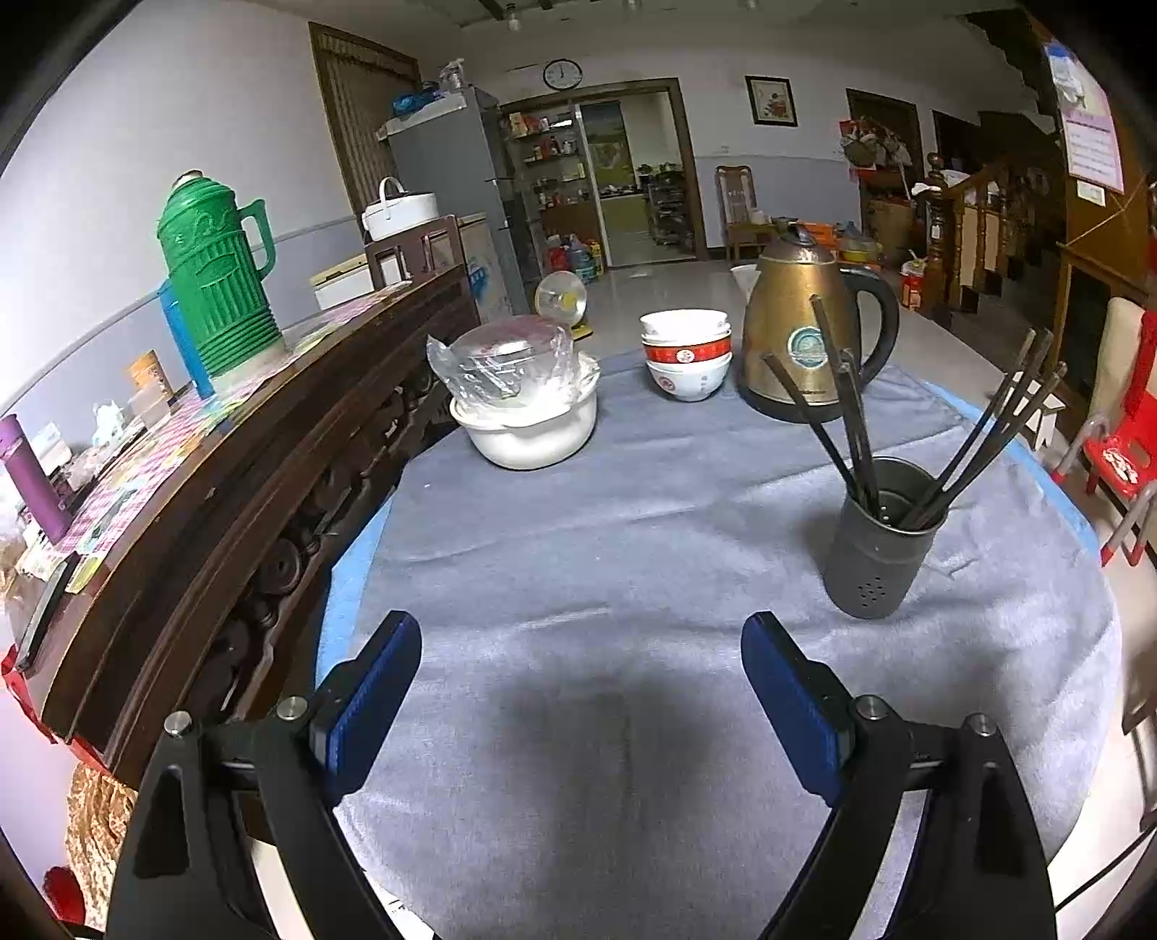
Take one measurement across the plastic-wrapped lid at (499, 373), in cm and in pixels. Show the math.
Physical span ≈ 14.9 cm
Opposite edges: (448, 386), (577, 354)
Span in pixels = sqrt((577 - 448)^2 + (386 - 354)^2) = 133 px
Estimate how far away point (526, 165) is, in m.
3.591
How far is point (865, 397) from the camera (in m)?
0.523
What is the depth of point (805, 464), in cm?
44.4
